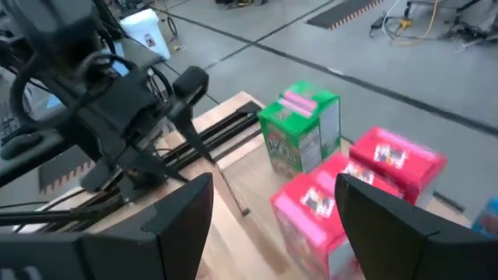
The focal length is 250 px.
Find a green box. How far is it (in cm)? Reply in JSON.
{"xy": [299, 120], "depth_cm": 30.5}
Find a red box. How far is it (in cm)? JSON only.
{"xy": [403, 160], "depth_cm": 22.7}
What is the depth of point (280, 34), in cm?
327.2
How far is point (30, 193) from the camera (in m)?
2.201
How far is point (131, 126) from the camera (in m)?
0.278
